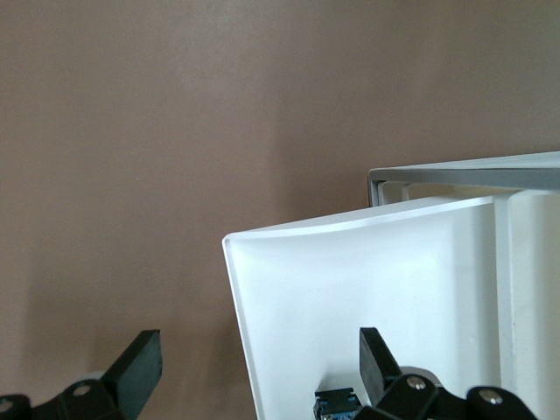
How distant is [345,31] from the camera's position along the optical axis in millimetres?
392

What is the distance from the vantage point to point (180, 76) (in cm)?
38.0

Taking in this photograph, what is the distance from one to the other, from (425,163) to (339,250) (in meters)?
0.245

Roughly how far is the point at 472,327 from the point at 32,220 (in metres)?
0.459

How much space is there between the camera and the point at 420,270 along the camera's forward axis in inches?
9.71

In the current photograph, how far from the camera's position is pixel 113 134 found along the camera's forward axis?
38.1cm

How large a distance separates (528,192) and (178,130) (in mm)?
335

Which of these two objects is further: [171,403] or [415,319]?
[171,403]

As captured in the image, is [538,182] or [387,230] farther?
[387,230]

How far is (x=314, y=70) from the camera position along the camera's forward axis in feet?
1.292

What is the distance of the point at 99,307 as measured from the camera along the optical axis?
0.403 meters

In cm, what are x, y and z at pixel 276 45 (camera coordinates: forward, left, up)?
(38.6, 0.6, 19.0)

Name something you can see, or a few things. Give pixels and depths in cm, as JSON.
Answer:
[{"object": "drawer wall", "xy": [254, 350], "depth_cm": 26.0}]

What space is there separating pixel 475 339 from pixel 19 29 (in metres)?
0.534

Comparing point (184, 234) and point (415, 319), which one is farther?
point (184, 234)

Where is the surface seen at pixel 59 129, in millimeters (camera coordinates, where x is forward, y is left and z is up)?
(375, 248, 92)

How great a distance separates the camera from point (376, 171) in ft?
1.263

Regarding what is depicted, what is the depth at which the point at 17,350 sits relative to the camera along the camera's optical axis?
0.400 metres
